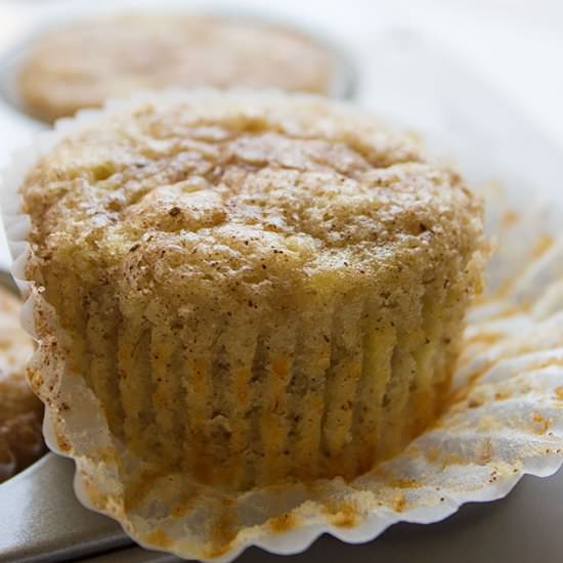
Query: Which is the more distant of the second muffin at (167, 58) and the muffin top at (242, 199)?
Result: second muffin
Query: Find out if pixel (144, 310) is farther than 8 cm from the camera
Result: Yep.
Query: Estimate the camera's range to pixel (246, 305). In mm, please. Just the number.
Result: 183
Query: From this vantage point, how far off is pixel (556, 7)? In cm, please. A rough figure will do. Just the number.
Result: 43
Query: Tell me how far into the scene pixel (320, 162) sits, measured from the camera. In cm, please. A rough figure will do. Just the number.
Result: 21
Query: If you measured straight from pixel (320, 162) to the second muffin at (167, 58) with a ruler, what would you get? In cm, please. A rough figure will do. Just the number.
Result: 13
